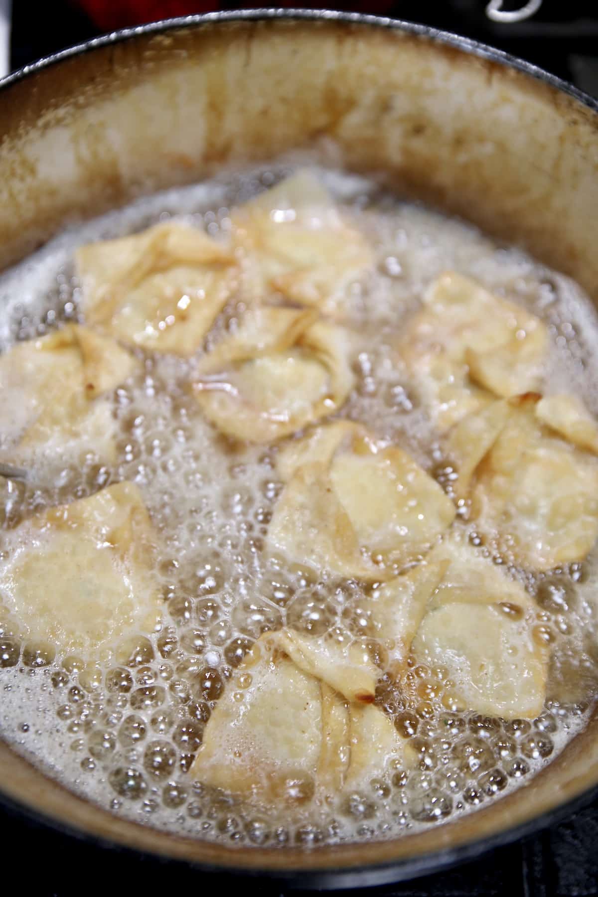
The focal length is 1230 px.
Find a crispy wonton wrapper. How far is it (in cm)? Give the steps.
Location: (296, 725)
Opposite edges: (205, 737), (382, 712)
Apparent size = sqrt((382 - 205)^2 + (737 - 712)^2) = 179 px
True size: about 5.5 cm
Distance = focal length * true size / apparent size = 1230 * 5.5 / 179 = 37.8 cm
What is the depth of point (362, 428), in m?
0.445
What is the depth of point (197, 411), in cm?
44.9
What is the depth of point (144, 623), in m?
0.398
